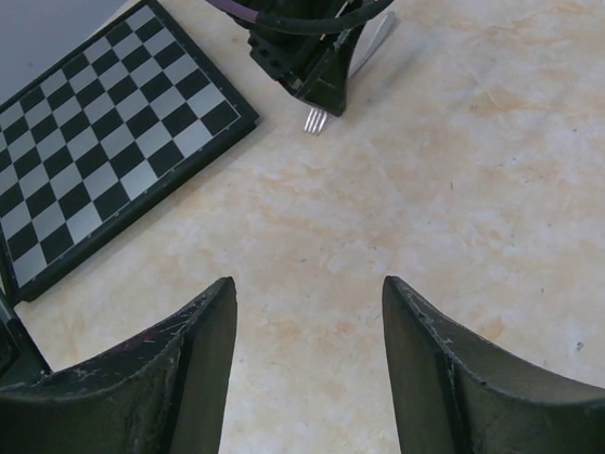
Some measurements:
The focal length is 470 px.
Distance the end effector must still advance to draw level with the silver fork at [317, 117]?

roughly 31.1 centimeters

